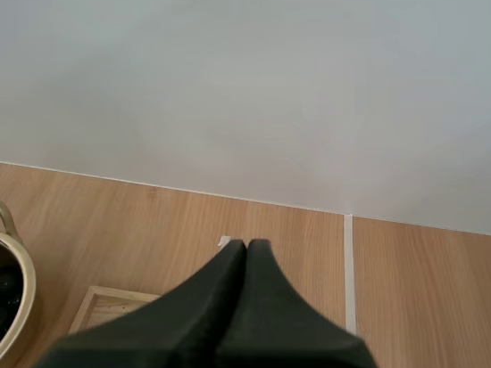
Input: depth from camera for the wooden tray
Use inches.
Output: ~14.7 inches
